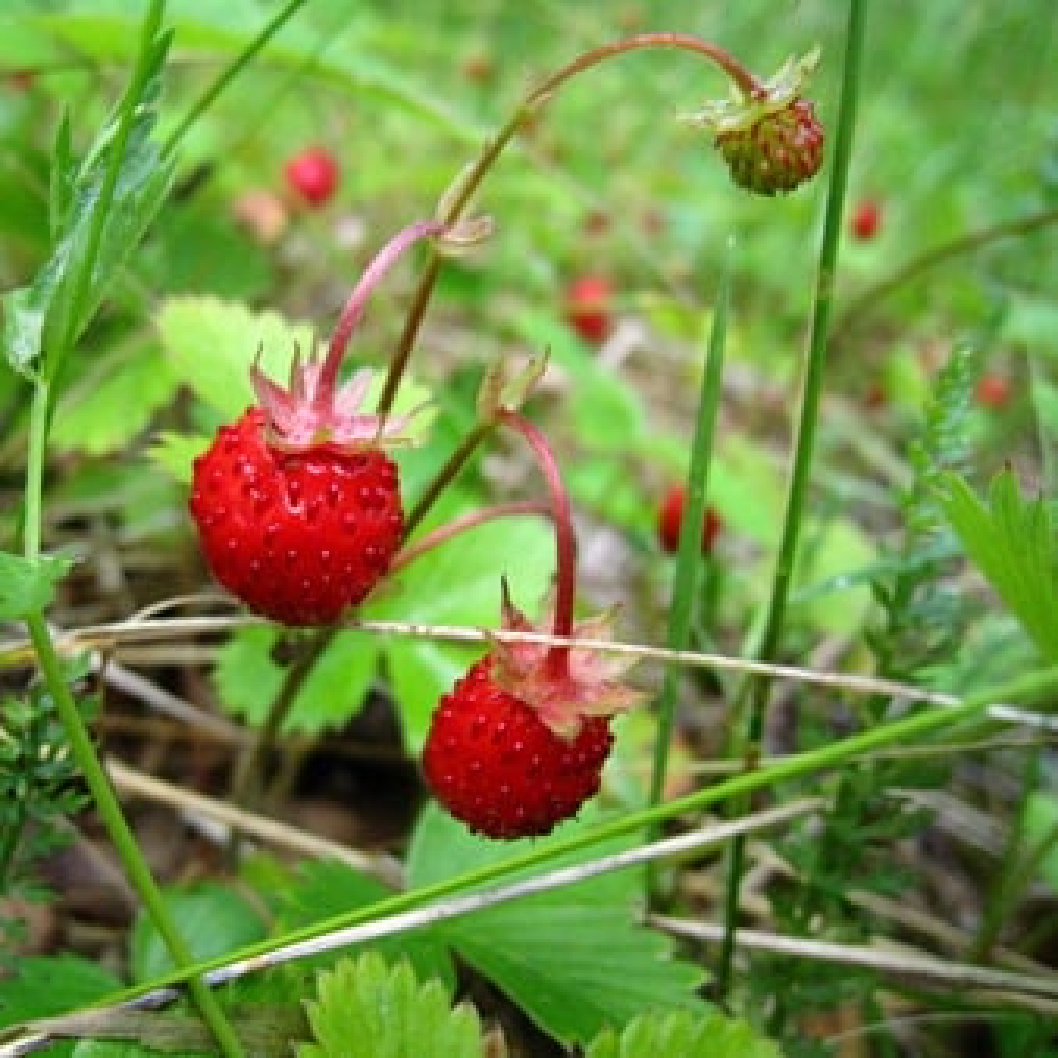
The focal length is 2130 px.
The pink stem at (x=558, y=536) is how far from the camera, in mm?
Maybe 130 millimeters.
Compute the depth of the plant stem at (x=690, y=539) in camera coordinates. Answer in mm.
Depth: 143 millimeters.
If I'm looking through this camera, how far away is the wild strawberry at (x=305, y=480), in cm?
Close to 12.9 centimeters.
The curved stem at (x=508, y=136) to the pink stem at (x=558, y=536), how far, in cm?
approx 2.5 centimeters
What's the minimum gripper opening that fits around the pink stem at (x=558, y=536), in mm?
It measures about 1 millimeter.
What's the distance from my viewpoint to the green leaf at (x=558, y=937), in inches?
Close to 5.7 inches.
